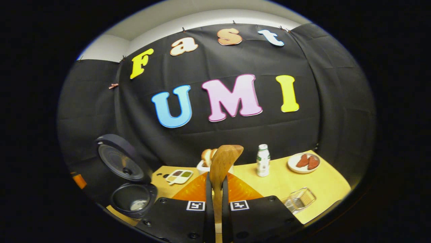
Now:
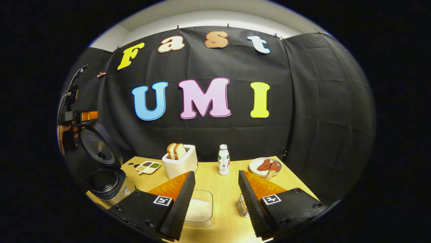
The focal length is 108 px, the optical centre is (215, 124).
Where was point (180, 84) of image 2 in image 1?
[204, 85]
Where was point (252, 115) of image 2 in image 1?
[282, 110]
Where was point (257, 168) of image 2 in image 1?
[296, 165]
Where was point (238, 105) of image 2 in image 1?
[268, 101]
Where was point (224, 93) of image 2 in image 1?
[252, 90]
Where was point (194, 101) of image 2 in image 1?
[221, 102]
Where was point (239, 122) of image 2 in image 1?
[271, 118]
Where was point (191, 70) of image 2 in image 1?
[212, 70]
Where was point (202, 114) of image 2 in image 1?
[232, 114]
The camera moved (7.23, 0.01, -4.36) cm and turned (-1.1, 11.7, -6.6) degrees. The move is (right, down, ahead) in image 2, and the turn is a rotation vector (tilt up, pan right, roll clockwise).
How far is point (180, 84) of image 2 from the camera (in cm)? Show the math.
Same point in image 1: (204, 85)
Lens distortion: too large to triangulate
Depth by eye ~ 72.0 cm
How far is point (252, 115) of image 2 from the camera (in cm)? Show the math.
Same point in image 1: (282, 110)
Lens distortion: too large to triangulate
Depth by eye ~ 78.7 cm
